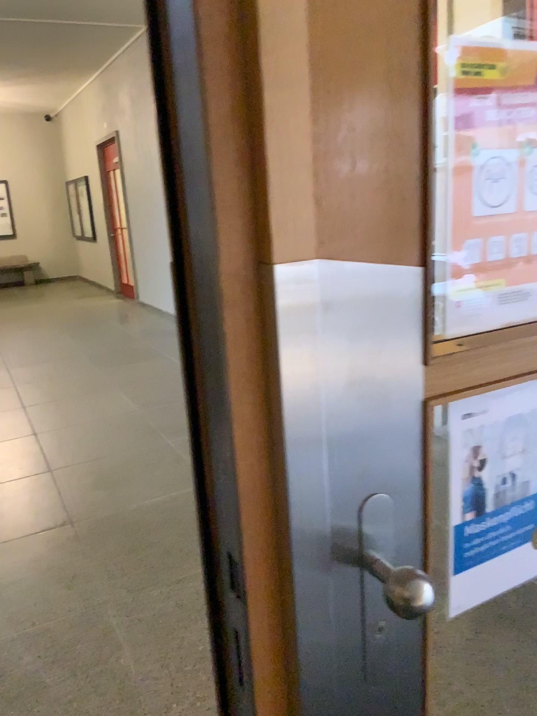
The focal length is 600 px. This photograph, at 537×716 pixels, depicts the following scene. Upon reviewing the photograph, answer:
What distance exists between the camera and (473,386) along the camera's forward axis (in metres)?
0.67

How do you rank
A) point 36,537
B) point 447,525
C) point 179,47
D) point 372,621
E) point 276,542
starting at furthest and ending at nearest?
point 36,537 > point 447,525 > point 372,621 > point 276,542 > point 179,47

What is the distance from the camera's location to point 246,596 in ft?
1.96

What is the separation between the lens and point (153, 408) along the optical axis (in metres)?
4.26

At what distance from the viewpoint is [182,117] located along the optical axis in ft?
1.53

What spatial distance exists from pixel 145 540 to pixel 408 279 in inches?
88.8

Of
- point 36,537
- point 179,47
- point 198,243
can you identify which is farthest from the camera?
point 36,537

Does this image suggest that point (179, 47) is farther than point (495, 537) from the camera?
No

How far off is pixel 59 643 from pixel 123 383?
9.72 feet

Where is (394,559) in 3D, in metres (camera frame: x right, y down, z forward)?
(0.14, 0.23, 0.64)

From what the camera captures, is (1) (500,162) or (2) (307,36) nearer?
(2) (307,36)

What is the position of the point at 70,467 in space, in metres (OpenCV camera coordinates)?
(-1.11, 0.66, 3.37)

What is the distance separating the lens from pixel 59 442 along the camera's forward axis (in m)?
3.74

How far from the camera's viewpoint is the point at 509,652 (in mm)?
1812

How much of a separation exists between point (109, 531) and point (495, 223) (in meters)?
2.39

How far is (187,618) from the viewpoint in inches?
81.2

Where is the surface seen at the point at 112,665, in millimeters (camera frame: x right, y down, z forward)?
(-485, 985, 1860)

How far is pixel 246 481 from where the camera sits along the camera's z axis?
0.55 m

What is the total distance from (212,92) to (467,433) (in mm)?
473

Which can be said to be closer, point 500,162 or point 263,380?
point 263,380

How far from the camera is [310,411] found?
57 centimetres

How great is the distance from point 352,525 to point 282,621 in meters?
0.12

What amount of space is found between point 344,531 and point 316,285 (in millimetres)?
260
